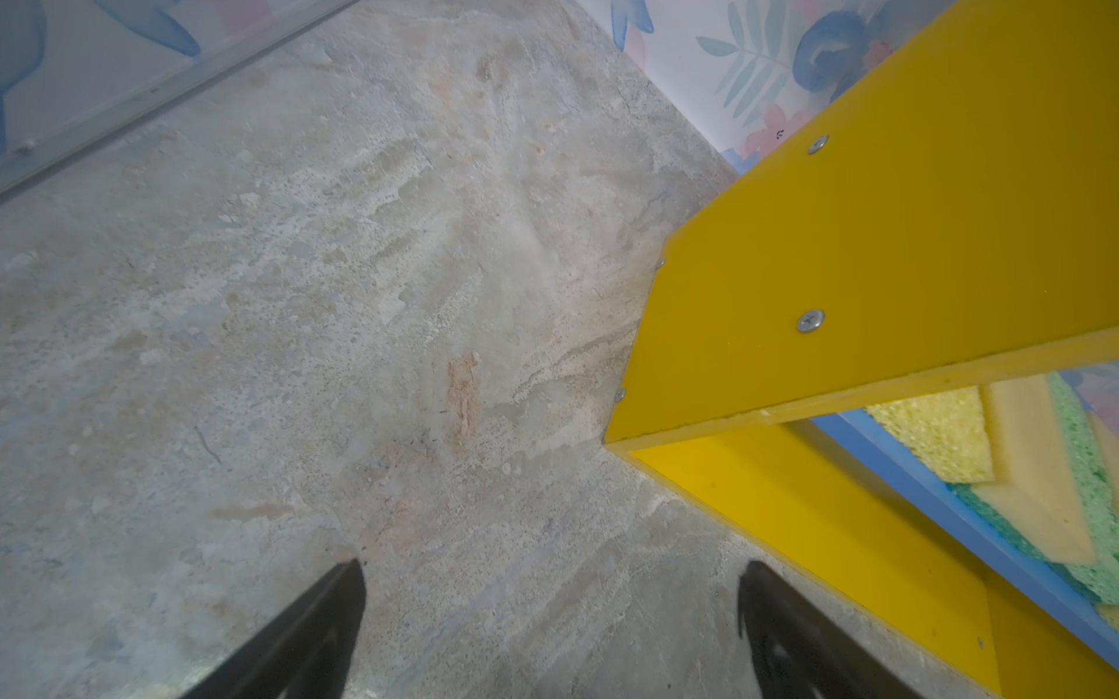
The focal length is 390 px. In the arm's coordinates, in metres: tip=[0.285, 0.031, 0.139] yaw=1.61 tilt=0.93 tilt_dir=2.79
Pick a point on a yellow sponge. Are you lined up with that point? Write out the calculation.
Yellow sponge: at (938, 423)
Spot straight below the gripper: (432, 552)
Gap right in the picture ≈ 0.152 m
Gap up in the picture ≈ 0.044 m
Picture right, in the arm's axes = (cos(yaw), sin(yaw)) = (cos(1.61), sin(1.61)) = (-0.039, 0.999)
Picture up, in the arm's axes = (-sin(yaw), cos(yaw)) = (-0.999, -0.039)
Move = gap right · picture right + gap up · picture up = 0.152 · (-0.039, 0.999) + 0.044 · (-0.999, -0.039) = (-0.050, 0.150) m
Goal = tip + move = (0.285, 0.031) + (-0.050, 0.150) = (0.235, 0.181) m
Distance to move = √((-0.050)² + 0.150²) = 0.158 m
Lined up (within 0.02 m)? 0.158 ≥ 0.02, so no
